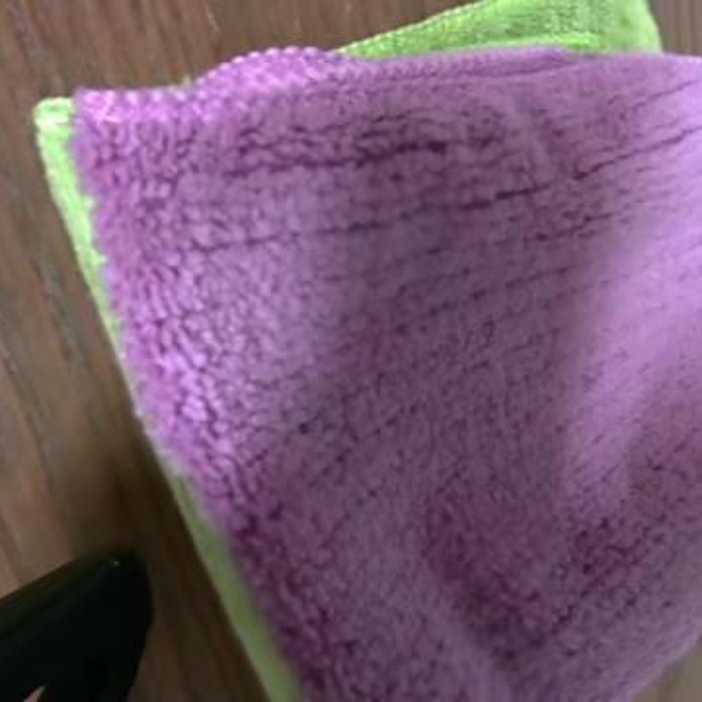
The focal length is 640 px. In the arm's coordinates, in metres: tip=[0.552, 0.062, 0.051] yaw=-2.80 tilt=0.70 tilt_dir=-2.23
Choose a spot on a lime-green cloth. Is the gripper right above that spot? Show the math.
Lime-green cloth: at (628, 28)
Going straight down, the gripper lands at: (280, 480)
Error right in the picture ≈ 0.086 m
Error up in the picture ≈ 0.111 m
Picture right, in the arm's axes = (cos(yaw), sin(yaw)) = (cos(-2.80), sin(-2.80)) = (-0.942, -0.335)
Picture up, in the arm's axes = (-sin(yaw), cos(yaw)) = (0.335, -0.942)
Move = error right · picture right + error up · picture up = 0.086 · (-0.942, -0.335) + 0.111 · (0.335, -0.942) = (-0.044, -0.133) m
Goal = tip + move = (0.552, 0.062) + (-0.044, -0.133) = (0.508, -0.071) m
Distance to move = √((-0.044)² + (-0.133)²) = 0.140 m
Lined up (within 0.02 m)? 0.140 ≥ 0.02, so no
